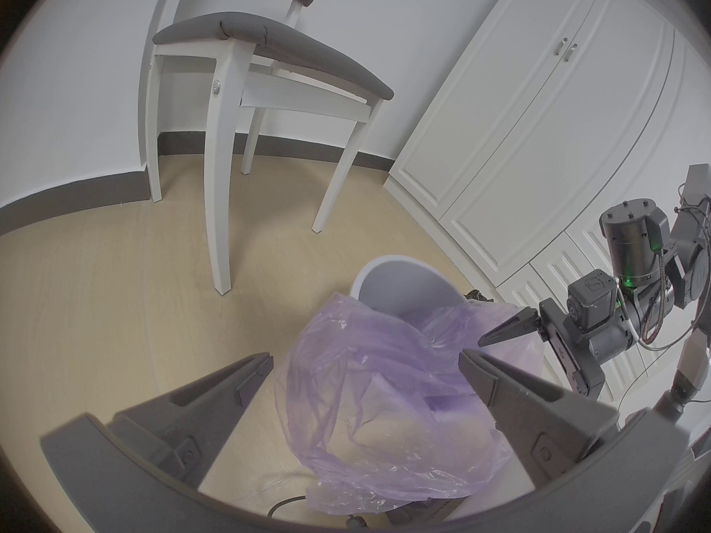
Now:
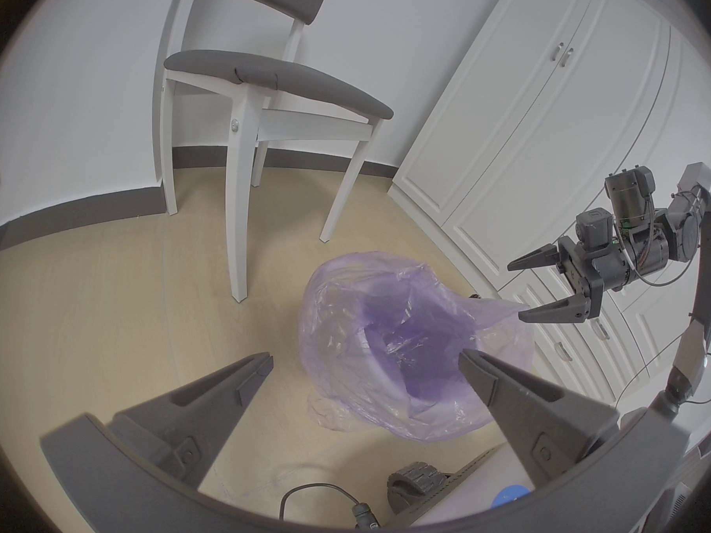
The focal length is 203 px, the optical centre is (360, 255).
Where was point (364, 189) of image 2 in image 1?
[359, 181]
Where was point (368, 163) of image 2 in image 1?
[363, 154]
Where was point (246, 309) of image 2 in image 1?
[230, 302]
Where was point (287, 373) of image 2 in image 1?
[273, 374]
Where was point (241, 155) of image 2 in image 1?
[222, 119]
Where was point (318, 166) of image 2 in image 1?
[312, 156]
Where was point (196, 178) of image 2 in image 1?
[183, 165]
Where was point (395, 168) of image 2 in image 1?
[391, 161]
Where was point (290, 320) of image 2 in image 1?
[277, 315]
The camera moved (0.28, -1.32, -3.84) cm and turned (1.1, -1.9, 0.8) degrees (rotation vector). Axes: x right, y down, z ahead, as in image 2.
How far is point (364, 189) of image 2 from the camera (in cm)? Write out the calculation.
Match in image 1: (359, 181)
Lens distortion: small
With the camera's turn undone = (359, 181) rotated by (-1.1, 1.9, -0.8) degrees = (365, 185)
Parallax in y = 185 − 189 = -4 px, too small to triangulate
Estimated depth ≈ 109.2 cm
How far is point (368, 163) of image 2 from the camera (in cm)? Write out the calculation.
Match in image 1: (363, 154)
Lens distortion: small
With the camera's turn undone = (363, 154) rotated by (-1.1, 1.9, -0.8) degrees = (368, 159)
Parallax in y = 159 − 163 = -4 px, too small to triangulate
Estimated depth ≈ 119.4 cm
